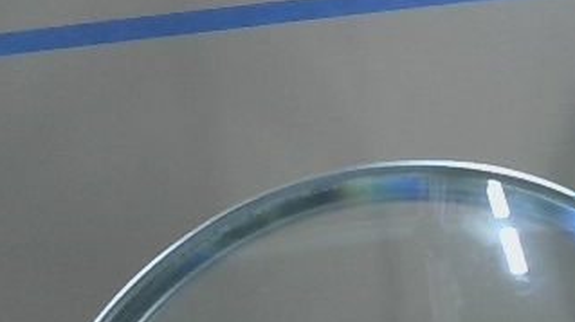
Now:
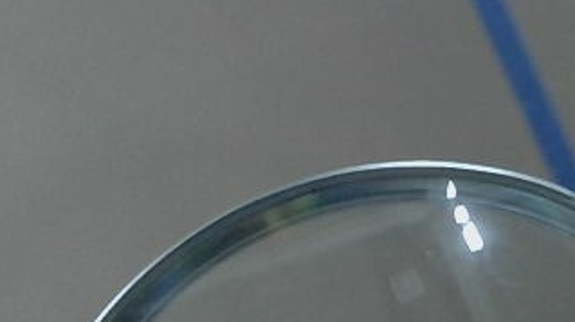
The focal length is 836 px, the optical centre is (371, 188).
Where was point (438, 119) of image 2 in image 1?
out of view
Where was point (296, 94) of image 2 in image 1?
out of view
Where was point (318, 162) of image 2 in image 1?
out of view
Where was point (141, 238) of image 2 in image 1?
out of view
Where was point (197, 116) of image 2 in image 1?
out of view
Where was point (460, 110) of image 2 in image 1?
out of view
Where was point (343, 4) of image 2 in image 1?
out of view
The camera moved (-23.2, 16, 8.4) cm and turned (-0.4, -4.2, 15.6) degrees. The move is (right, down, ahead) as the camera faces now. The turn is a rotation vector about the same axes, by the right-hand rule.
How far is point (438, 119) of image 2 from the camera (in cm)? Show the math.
Match in image 1: out of view, so can't triangulate
Estimated depth ≈ 28.5 cm
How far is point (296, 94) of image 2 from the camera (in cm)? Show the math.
Match in image 1: out of view, so can't triangulate
Estimated depth ≈ 29.1 cm
